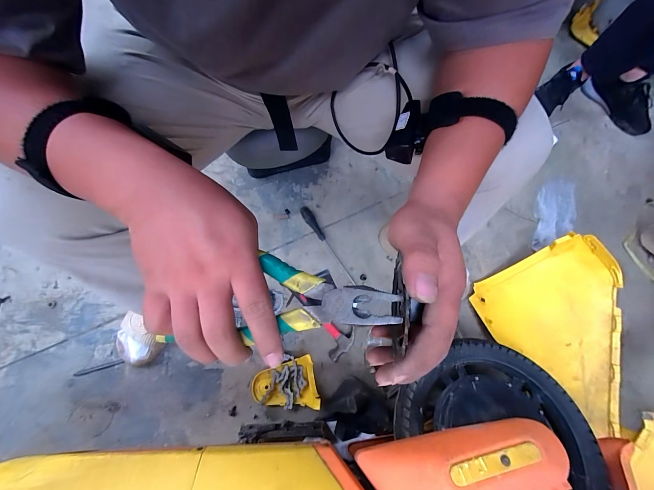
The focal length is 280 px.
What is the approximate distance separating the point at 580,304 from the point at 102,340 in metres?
1.219

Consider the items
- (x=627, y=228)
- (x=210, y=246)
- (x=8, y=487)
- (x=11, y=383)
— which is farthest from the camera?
(x=627, y=228)

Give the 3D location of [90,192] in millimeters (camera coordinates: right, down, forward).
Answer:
(-177, -40, 212)

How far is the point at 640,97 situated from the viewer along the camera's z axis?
930mm

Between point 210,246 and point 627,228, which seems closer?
point 210,246

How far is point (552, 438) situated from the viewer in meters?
0.472

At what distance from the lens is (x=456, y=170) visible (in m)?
0.251

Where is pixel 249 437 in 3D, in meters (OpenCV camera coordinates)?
(-0.162, 0.405, 0.593)

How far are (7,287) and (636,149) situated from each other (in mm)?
1937

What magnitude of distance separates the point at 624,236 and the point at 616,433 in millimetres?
580

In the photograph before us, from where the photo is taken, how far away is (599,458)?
1.702 feet

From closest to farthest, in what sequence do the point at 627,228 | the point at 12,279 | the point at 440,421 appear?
1. the point at 440,421
2. the point at 12,279
3. the point at 627,228

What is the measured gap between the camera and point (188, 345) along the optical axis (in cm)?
20.3

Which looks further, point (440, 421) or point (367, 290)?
point (440, 421)

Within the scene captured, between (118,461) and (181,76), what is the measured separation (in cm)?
56.7

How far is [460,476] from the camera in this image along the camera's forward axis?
41.6cm

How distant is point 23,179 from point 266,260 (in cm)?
26.4

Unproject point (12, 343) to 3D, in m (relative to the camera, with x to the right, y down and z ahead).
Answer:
(-0.773, 0.243, 0.695)

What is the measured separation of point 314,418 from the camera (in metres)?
0.643

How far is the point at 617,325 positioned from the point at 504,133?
69.3 centimetres

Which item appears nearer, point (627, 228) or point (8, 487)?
point (8, 487)

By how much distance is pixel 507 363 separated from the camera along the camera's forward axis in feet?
2.081

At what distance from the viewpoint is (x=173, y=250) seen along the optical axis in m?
0.205
